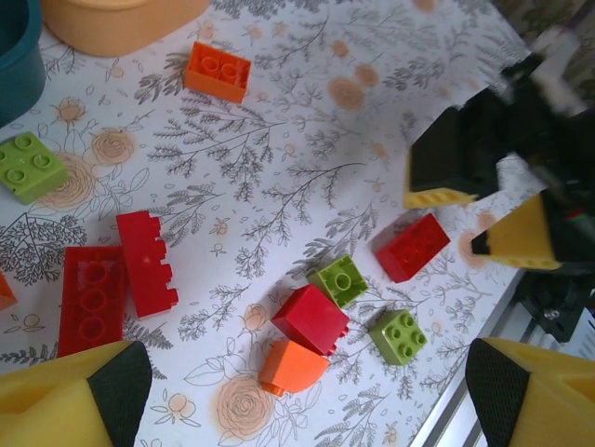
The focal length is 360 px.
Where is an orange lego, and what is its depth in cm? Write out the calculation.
Position in the image: (293, 366)
Edges: (282, 391), (304, 347)
Span in pixels = √((304 - 282)² + (391 - 347)²) = 49 px
Actual span ≈ 3.0 cm
Depth = focal length · actual span / span in pixels = 360 · 3.0 / 49 = 22.0 cm
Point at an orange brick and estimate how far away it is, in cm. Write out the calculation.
Position in the image: (217, 71)
Edges: (188, 63), (248, 83)
Span in pixels = √((248 - 188)² + (83 - 63)²) = 63 px
Actual span ≈ 4.9 cm
Depth = focal length · actual span / span in pixels = 360 · 4.9 / 63 = 28.0 cm
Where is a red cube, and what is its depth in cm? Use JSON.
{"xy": [310, 318], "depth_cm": 24.3}
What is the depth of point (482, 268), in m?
0.359
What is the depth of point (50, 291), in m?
0.220
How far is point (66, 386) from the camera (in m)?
0.067
